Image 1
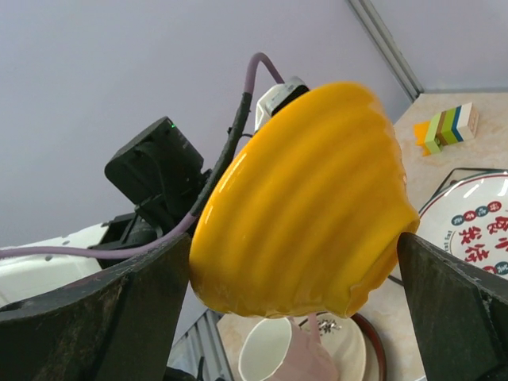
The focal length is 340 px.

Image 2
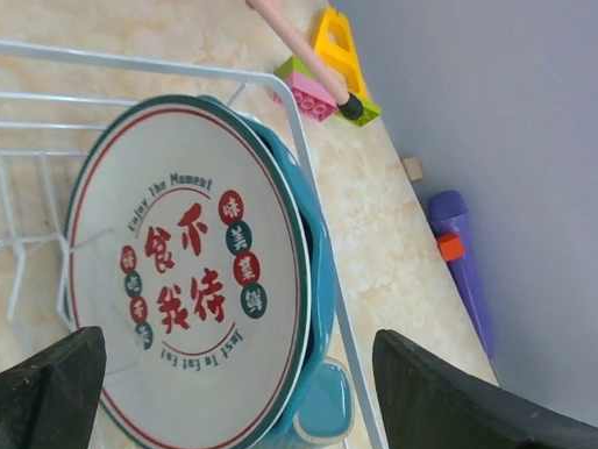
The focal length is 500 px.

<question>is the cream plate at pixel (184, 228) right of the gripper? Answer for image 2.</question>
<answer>no</answer>
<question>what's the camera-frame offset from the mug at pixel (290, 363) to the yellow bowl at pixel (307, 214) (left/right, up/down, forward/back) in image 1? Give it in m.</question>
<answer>right by 0.016, up by 0.176 and back by 0.246</answer>
